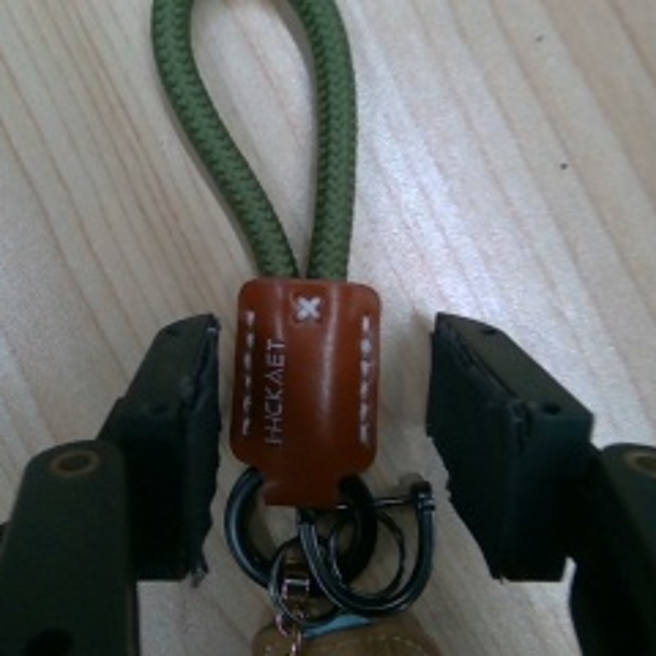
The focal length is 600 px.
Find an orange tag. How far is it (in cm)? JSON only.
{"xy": [310, 321], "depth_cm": 9.9}
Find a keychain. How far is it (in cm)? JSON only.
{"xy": [302, 435], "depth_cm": 10.0}
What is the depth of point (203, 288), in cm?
11.2
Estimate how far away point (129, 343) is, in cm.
11.3
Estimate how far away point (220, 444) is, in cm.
10.1
